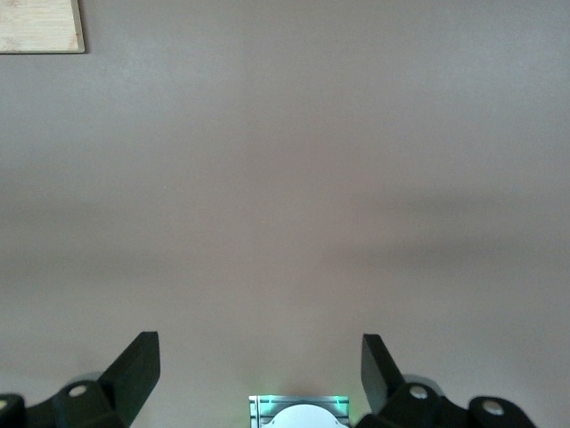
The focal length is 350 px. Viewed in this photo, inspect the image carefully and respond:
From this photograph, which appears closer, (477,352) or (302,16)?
(302,16)

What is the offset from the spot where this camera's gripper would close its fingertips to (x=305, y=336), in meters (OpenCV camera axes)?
(0.043, 0.160, 0.461)

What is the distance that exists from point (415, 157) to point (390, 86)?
0.114 metres

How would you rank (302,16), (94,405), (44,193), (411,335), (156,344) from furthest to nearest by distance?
(411,335) → (44,193) → (302,16) → (156,344) → (94,405)

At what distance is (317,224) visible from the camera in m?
0.564

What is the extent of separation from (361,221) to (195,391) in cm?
45.8

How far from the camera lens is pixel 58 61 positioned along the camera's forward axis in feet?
1.649

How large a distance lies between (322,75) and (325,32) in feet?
0.187

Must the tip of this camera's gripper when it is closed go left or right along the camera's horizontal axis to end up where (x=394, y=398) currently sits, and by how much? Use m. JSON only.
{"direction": "right", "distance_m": 0.043}

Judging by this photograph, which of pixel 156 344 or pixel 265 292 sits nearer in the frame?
pixel 156 344

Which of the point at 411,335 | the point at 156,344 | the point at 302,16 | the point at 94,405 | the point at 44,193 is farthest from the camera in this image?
the point at 411,335

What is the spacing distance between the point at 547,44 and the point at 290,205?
433mm

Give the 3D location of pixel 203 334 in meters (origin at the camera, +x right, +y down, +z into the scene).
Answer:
(-0.153, 0.218, 0.627)

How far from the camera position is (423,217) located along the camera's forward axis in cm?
55.7

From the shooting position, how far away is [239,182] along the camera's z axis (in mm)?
548

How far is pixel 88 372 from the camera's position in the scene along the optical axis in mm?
657

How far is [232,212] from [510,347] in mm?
556

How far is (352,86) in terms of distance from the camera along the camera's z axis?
1.654 feet

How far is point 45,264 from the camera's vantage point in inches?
23.40

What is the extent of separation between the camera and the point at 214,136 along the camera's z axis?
529 millimetres

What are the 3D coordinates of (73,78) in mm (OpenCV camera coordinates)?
(-319, -205, 508)

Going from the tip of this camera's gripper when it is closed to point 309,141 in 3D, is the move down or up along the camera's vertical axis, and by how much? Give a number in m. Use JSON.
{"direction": "up", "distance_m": 0.173}

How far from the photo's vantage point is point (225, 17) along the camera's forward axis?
482 millimetres

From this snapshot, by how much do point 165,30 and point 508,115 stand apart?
51.8 centimetres

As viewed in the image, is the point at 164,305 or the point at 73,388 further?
the point at 164,305

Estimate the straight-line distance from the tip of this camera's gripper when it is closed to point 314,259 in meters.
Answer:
0.422

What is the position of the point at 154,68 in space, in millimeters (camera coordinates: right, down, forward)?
(-195, -216, 503)
